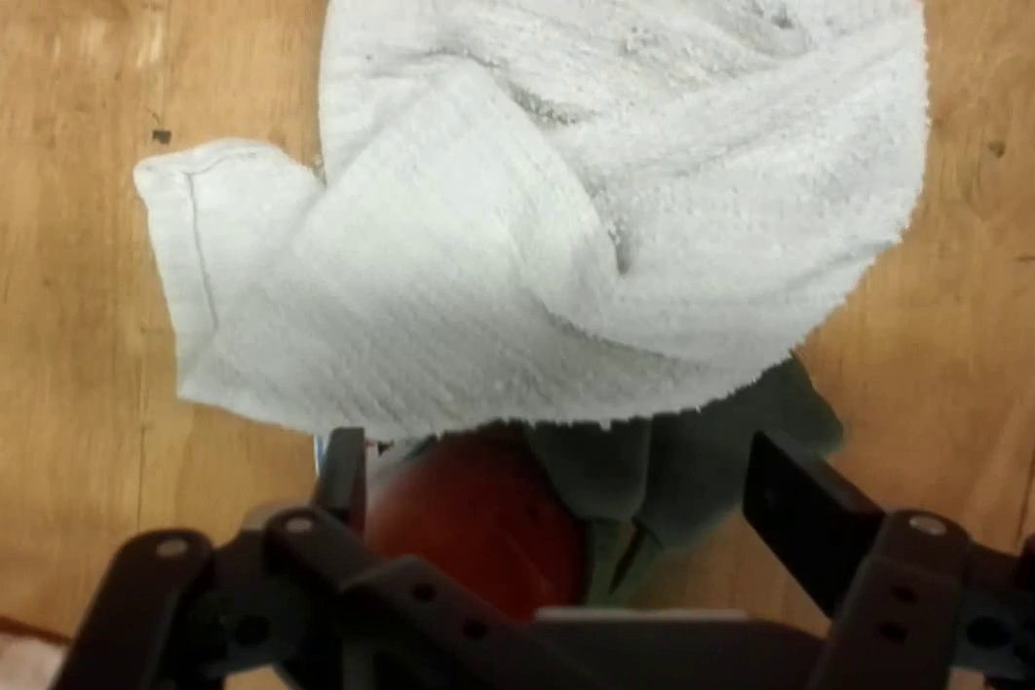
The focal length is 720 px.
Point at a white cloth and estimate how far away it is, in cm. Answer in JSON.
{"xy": [539, 245], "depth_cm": 18.7}
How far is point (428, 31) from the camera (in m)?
0.194
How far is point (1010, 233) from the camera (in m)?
0.229
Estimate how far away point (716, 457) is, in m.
0.208
